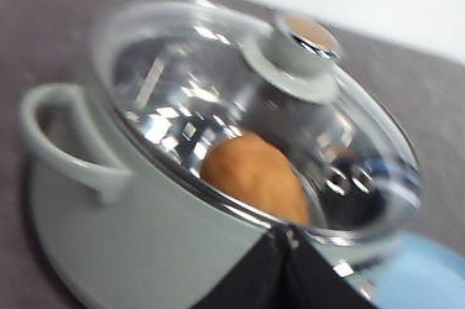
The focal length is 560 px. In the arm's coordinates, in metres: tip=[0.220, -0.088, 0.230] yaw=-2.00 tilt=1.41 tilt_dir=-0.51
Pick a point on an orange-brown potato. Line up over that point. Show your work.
Orange-brown potato: pixel (252, 177)
Where the gripper would land: below the picture
Error right in the picture ≈ 0.040 m
Error up in the picture ≈ 0.202 m
Picture right, in the arm's axes = (cos(yaw), sin(yaw)) = (cos(-2.00), sin(-2.00)) = (-0.416, -0.909)
Picture up, in the arm's axes = (-sin(yaw), cos(yaw)) = (0.909, -0.416)
Move = error right · picture right + error up · picture up = 0.040 · (-0.416, -0.909) + 0.202 · (0.909, -0.416) = (0.167, -0.120) m
New position = tip + move = (0.220, -0.088) + (0.167, -0.120) = (0.387, -0.208) m
Distance to move = √(0.167² + (-0.120)²) = 0.206 m
Already lined up (within 0.02 m)? 0.206 ≥ 0.02, so no
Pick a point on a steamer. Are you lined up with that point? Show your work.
Steamer: pixel (186, 192)
Where the gripper would land: below the picture
Error right in the picture ≈ -0.008 m
Error up in the picture ≈ 0.118 m
Picture right, in the arm's axes = (cos(yaw), sin(yaw)) = (cos(-2.00), sin(-2.00)) = (-0.416, -0.909)
Picture up, in the arm's axes = (-sin(yaw), cos(yaw)) = (0.909, -0.416)
Move = error right · picture right + error up · picture up = -0.008 · (-0.416, -0.909) + 0.118 · (0.909, -0.416) = (0.111, -0.042) m
New position = tip + move = (0.220, -0.088) + (0.111, -0.042) = (0.331, -0.130) m
Distance to move = √(0.111² + (-0.042)²) = 0.119 m
Lined up (within 0.02 m)? 0.119 ≥ 0.02, so no
